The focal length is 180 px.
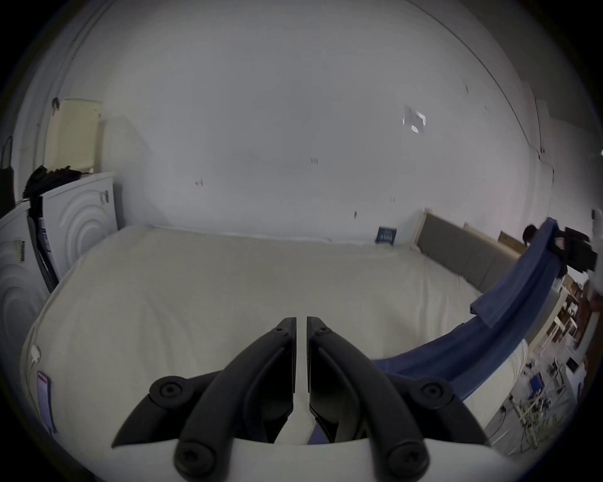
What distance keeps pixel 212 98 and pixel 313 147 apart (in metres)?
0.660

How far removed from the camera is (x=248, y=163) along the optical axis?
2.932ft

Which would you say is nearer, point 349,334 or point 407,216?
point 349,334

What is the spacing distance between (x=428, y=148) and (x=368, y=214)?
76.1 cm

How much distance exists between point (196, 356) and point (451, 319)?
2.734 ft

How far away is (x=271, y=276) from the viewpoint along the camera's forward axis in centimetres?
62.5

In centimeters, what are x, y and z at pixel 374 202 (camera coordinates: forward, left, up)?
(112.7, -49.1, 26.7)

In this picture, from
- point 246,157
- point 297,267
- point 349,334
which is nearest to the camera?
point 349,334

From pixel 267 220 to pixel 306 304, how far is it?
64.7cm

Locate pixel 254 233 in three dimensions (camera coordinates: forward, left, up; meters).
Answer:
(1.043, 0.286, 0.046)

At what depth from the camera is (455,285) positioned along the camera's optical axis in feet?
2.345

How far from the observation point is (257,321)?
426mm

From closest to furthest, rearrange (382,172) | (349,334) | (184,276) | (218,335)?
(218,335) < (349,334) < (184,276) < (382,172)

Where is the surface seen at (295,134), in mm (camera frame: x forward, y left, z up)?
(874, 37, 596)

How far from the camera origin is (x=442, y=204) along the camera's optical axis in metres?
1.256

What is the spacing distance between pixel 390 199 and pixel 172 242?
1345 millimetres

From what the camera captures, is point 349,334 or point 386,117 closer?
point 349,334

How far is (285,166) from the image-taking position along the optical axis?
93.9 centimetres

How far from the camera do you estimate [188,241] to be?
73.0 centimetres

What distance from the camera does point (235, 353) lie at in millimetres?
323

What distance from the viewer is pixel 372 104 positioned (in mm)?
853

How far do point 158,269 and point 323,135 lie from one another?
1034 millimetres
